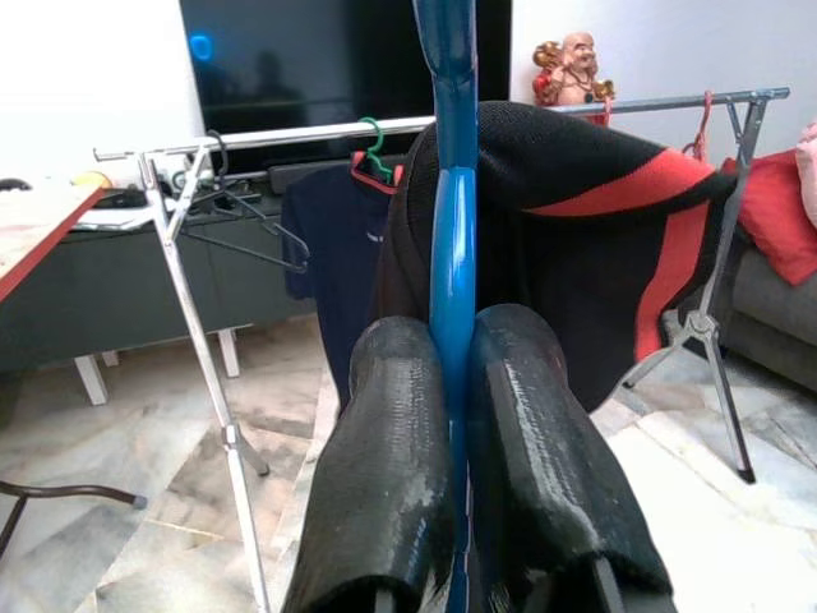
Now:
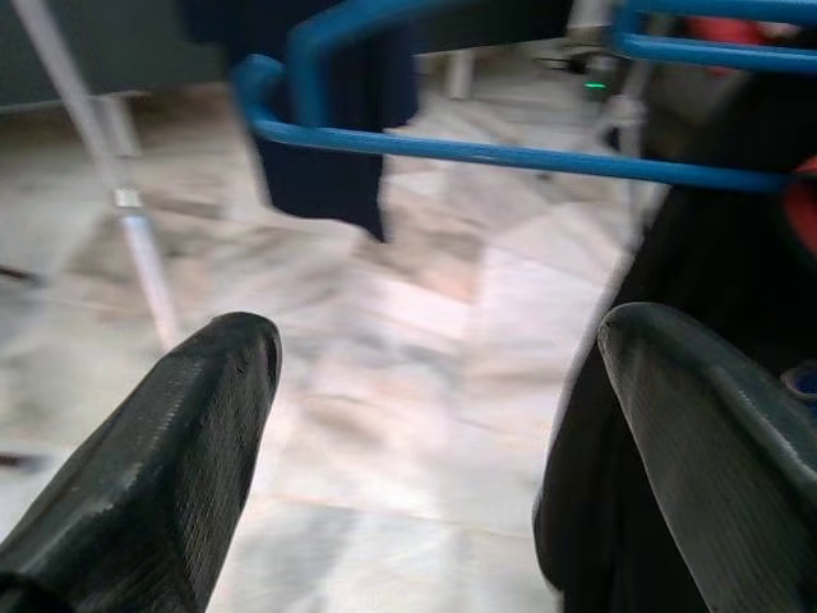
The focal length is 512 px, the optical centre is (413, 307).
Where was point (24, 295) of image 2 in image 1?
[129, 517]
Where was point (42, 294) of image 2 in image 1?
[144, 516]
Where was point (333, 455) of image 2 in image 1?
out of view
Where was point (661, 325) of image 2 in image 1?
on the gripper
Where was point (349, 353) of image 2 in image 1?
hidden
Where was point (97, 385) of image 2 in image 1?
out of view
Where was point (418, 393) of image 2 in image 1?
out of view
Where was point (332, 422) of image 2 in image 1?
out of view
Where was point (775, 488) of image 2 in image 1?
on the gripper
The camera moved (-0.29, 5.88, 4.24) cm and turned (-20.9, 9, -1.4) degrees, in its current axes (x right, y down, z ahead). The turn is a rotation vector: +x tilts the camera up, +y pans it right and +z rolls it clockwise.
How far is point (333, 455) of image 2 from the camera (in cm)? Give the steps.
Same point in image 1: out of view, so can't triangulate
Estimated depth ~ 86.4 cm
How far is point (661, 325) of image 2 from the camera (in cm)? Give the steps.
Same point in image 1: it moves with the camera, so can't triangulate
Estimated depth ~ 8.5 cm
